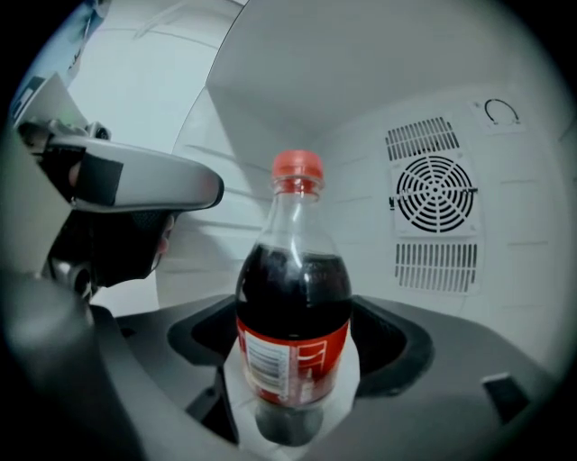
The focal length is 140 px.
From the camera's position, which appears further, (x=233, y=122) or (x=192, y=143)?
(x=233, y=122)

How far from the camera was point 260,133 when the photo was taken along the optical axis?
168 millimetres

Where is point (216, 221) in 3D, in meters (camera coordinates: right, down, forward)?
(-0.086, -0.008, 0.145)

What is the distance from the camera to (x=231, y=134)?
142mm

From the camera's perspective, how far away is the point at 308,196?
9.7cm

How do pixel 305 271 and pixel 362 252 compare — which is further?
pixel 362 252

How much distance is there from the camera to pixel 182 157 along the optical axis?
0.11m

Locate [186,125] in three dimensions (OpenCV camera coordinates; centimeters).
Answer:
(-12.1, -11.8, 11.1)

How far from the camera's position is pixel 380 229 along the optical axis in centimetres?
14.3

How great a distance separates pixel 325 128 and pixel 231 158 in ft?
0.53

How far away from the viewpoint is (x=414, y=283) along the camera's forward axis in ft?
0.36

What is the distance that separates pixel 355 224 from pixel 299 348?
0.15 meters

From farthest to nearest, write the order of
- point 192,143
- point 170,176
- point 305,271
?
point 192,143
point 305,271
point 170,176

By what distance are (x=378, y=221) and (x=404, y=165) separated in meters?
0.07

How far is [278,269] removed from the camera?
82 millimetres

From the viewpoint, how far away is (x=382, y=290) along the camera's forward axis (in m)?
0.14

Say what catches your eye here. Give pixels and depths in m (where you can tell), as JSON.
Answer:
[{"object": "fan grille", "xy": [435, 194]}, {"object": "cola bottle", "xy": [293, 298], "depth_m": 0.075}, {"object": "open fridge", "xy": [271, 80]}]

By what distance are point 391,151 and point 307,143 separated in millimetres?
144
